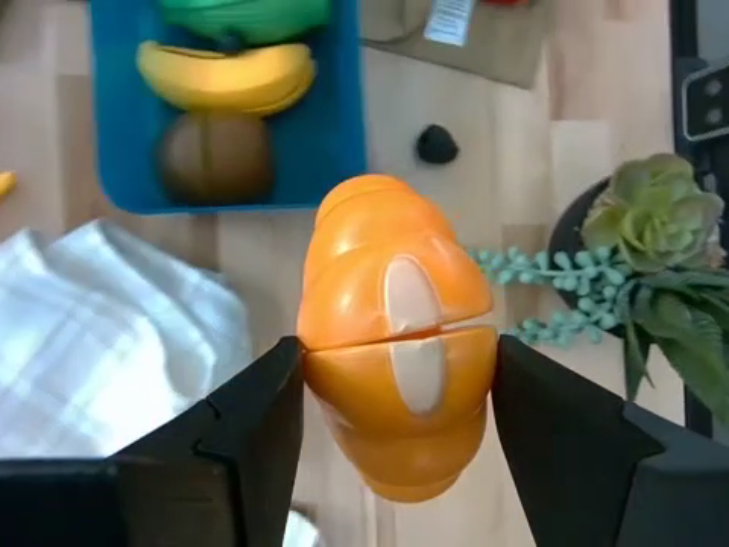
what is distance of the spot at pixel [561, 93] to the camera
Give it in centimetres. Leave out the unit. 33.3
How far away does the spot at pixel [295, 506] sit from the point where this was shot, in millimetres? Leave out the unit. 307
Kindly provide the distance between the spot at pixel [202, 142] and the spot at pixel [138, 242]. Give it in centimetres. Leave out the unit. 7.3
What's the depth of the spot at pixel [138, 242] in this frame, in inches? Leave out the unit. 11.0
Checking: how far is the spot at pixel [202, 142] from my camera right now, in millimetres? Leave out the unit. 251
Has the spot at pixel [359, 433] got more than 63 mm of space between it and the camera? Yes
